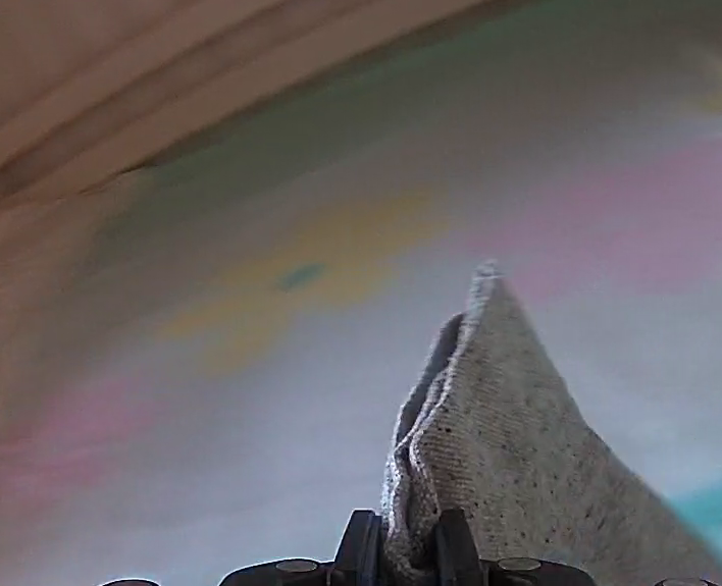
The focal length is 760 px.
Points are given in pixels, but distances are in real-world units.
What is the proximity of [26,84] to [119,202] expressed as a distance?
1.058 ft

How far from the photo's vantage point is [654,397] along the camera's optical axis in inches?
16.95

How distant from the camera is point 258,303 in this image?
810mm

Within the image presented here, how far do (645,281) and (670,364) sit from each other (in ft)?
0.324

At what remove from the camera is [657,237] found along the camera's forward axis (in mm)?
563

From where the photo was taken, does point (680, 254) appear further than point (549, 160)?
No

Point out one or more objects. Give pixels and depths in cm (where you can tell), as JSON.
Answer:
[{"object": "grey pants", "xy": [487, 411]}, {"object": "sheet", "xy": [313, 207], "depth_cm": 93.6}]

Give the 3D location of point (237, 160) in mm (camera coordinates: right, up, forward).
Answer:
(-205, 220, 1235)

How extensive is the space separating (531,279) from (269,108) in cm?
90.5

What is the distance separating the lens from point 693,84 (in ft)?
2.413

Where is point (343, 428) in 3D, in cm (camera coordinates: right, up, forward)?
(-1.4, -10.0, 55.7)

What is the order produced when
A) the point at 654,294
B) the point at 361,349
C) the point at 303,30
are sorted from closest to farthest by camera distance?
the point at 654,294, the point at 361,349, the point at 303,30

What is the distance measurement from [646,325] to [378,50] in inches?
37.36

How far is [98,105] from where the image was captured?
1.393m

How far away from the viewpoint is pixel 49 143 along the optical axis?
56.45 inches

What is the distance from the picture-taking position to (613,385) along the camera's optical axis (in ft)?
1.493

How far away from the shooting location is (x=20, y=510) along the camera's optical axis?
71.4 cm

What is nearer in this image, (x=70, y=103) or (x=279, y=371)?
(x=279, y=371)
